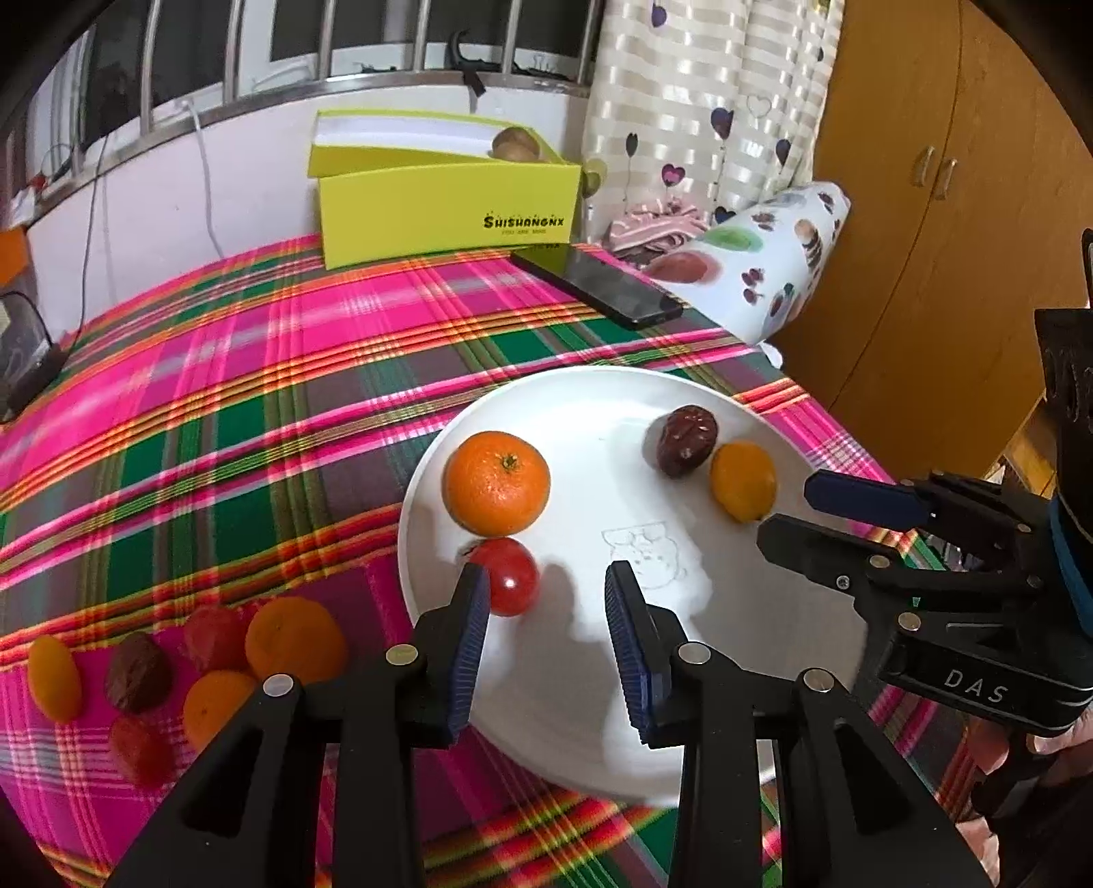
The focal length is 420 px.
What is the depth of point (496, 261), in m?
0.369
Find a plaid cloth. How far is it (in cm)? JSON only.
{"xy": [229, 439], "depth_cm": 18.4}
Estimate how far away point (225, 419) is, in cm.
19.4
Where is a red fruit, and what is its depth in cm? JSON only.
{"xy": [214, 633], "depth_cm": 10.2}
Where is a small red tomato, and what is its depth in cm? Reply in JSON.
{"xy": [514, 574], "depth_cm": 13.4}
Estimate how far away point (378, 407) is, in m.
0.213
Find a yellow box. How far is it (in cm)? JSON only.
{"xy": [389, 199], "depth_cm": 31.2}
